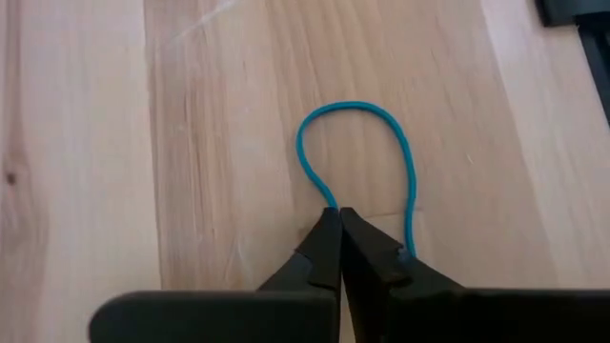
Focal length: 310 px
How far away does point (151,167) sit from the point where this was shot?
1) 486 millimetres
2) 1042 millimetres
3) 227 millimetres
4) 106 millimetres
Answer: 4
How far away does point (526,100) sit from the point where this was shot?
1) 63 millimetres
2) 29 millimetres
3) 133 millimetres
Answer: 3
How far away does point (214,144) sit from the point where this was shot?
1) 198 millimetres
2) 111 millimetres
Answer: 2
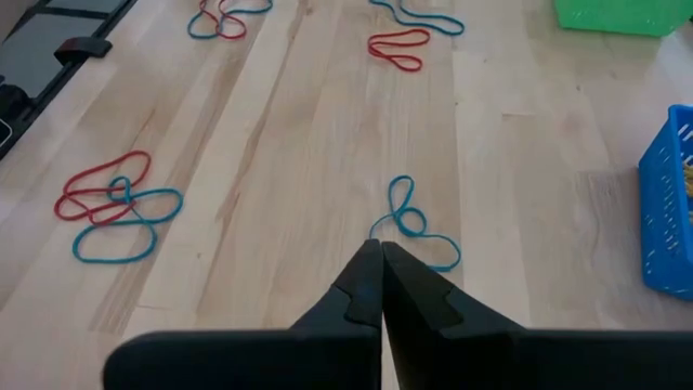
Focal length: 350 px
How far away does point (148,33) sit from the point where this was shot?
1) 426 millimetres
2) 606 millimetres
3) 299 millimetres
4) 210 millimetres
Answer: 1
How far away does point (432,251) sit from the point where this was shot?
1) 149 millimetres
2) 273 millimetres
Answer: 2
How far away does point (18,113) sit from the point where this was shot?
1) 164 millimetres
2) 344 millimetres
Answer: 2
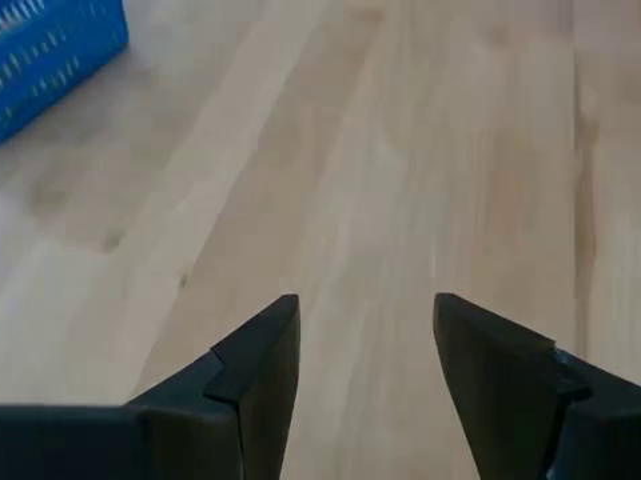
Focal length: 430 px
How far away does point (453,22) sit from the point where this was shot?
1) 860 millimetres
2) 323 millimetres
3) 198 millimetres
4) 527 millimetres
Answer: 2
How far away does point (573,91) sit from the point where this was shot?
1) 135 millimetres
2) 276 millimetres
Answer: 2
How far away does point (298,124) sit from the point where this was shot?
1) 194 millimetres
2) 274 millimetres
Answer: 2
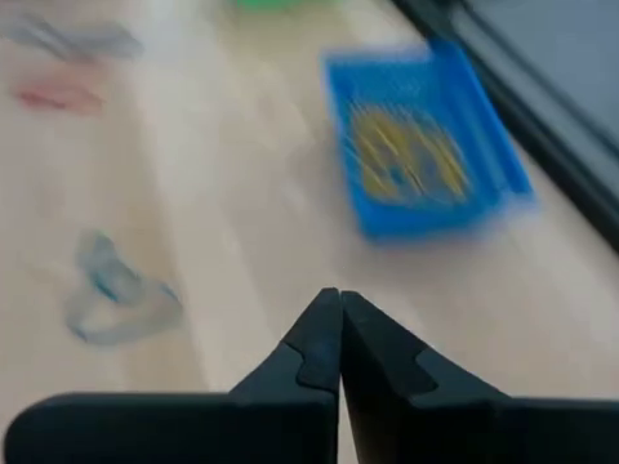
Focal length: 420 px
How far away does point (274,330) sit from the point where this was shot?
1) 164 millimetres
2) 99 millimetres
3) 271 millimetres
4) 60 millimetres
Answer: 3
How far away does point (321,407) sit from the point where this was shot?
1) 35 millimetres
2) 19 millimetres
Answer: 1
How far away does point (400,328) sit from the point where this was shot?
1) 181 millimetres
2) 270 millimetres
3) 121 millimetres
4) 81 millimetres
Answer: 4
